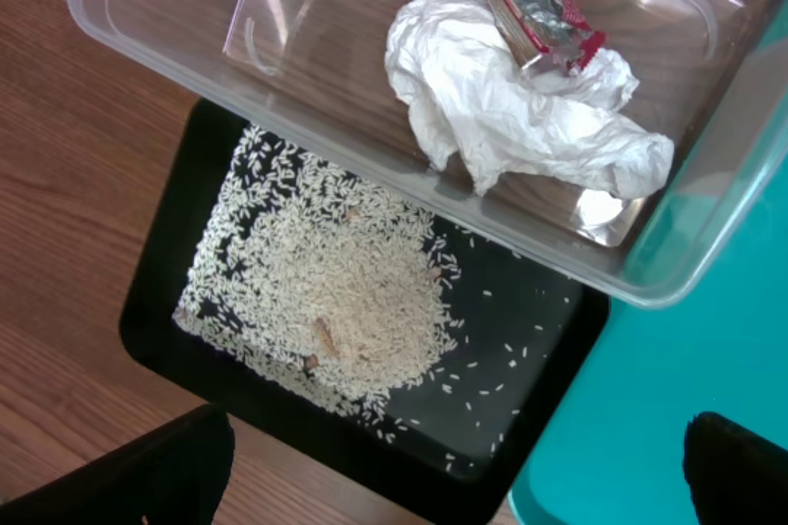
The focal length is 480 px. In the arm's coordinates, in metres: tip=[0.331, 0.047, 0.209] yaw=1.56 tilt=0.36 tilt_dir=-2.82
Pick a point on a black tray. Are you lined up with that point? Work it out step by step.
Black tray: pixel (454, 496)
Spot straight below the gripper: (501, 277)
Offset right in the image: about -0.028 m
Offset up in the image: about -0.150 m
Image right, in the arm's axes = (cos(yaw), sin(yaw)) = (cos(1.56), sin(1.56)) = (0.011, 1.000)
Image up, in the arm's axes = (-sin(yaw), cos(yaw)) = (-1.000, 0.011)
Move = offset right * image right + offset up * image up = -0.028 * (0.011, 1.000) + (-0.150) * (-1.000, 0.011) = (0.150, -0.030) m
Goal = tip + move = (0.331, 0.047) + (0.150, -0.030) = (0.481, 0.017) m
Distance to move = sqrt(0.150^2 + (-0.030)^2) = 0.153 m
Lined up (within 0.02 m)? 0.153 >= 0.02, so no
